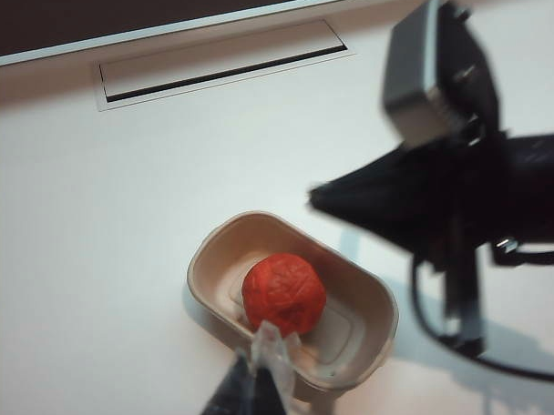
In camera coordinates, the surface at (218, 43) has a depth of 67.1 centimetres.
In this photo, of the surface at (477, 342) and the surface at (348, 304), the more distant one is the surface at (348, 304).
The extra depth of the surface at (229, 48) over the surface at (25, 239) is 20.6 centimetres.
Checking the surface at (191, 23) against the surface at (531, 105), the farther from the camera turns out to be the surface at (191, 23).
